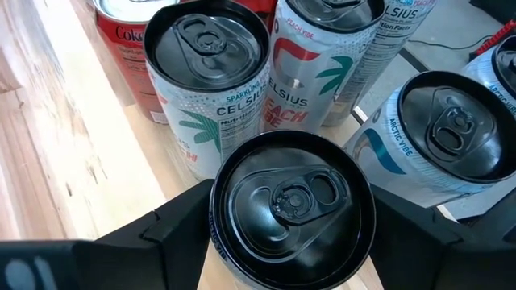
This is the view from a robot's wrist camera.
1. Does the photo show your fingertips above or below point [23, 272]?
Above
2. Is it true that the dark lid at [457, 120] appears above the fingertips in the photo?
Yes
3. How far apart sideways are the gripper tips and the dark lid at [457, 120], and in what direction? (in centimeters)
Right 7.4 centimeters
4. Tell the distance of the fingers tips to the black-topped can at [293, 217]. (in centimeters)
2.3 centimeters
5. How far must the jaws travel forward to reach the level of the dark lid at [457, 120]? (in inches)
0.5 inches
